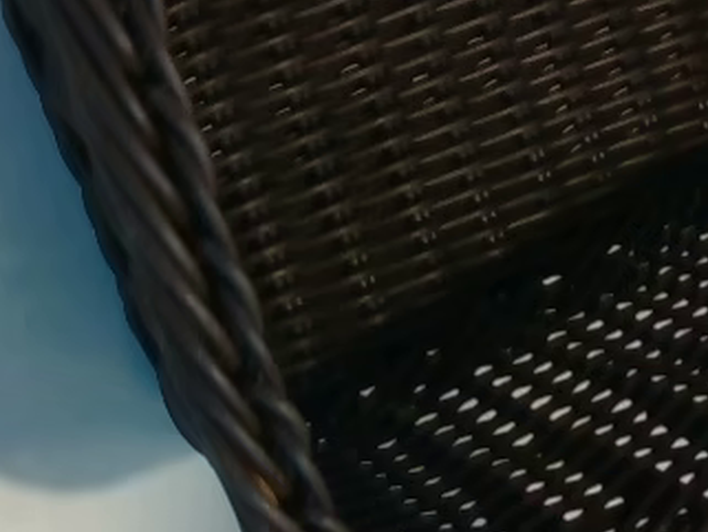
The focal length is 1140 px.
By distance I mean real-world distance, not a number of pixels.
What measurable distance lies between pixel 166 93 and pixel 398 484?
88 mm

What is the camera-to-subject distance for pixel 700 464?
191 mm

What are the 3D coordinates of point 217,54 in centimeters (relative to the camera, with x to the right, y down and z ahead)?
(-2.3, -3.6, 19.3)

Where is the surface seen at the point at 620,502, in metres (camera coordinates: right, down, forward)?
(0.043, 0.039, 0.189)

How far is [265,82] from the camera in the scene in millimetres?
199

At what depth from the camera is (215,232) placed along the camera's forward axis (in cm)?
14.2

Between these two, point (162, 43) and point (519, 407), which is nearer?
point (162, 43)

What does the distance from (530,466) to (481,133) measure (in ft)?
0.22

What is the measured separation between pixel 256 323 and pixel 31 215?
0.203 ft

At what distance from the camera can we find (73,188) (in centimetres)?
19.3

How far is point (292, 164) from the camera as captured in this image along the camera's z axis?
0.665 feet

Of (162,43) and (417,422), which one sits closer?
(162,43)

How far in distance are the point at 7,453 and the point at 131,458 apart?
0.02 meters

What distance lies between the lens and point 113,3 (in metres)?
0.13

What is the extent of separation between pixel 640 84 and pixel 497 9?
0.04 m

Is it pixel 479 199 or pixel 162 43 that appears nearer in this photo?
pixel 162 43

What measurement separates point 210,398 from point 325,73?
79mm

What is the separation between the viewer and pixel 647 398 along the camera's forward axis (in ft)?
0.67

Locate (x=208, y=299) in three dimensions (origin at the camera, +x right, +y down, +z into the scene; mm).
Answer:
(-18, 4, 143)

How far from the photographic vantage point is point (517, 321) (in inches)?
8.81

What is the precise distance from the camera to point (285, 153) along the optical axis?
20.2 cm
